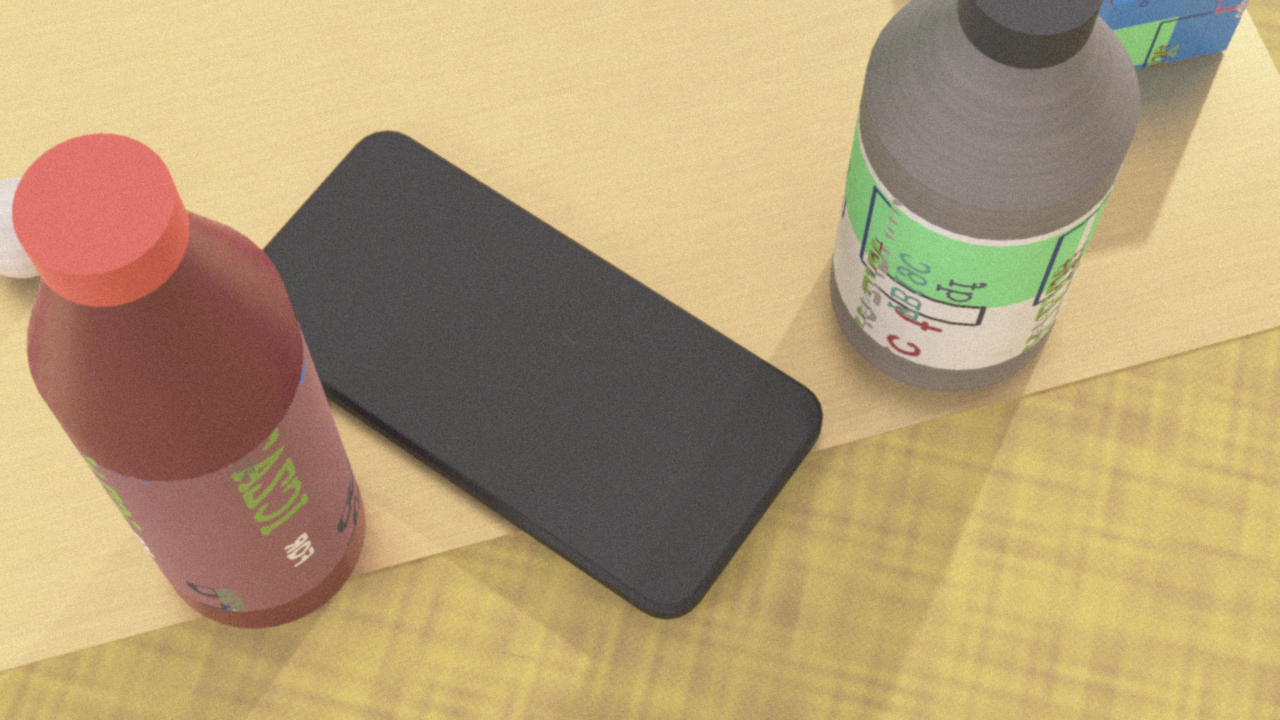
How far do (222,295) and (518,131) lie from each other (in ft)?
0.647

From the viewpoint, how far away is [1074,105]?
0.439 m

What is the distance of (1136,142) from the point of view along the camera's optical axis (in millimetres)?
575

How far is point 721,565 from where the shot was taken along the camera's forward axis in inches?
20.25

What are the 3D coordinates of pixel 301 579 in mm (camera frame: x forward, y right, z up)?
(494, -84, -55)

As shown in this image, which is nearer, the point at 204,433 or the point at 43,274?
the point at 43,274

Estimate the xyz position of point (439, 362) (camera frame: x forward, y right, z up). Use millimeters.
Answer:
(538, -54, -1)

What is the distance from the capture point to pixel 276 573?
0.483m

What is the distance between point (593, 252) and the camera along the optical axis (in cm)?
55.3

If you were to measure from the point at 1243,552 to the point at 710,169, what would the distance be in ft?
0.595

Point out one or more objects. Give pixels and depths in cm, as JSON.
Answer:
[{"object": "phone", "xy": [539, 373], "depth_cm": 53.6}]

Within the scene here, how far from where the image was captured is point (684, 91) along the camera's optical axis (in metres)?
0.583

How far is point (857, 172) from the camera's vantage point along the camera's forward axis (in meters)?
0.486

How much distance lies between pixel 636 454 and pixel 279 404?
131 millimetres

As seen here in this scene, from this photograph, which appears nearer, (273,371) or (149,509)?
(273,371)

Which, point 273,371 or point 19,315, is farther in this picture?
point 19,315

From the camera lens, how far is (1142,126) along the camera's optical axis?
1.894ft

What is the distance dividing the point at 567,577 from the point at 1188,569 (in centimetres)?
16.3
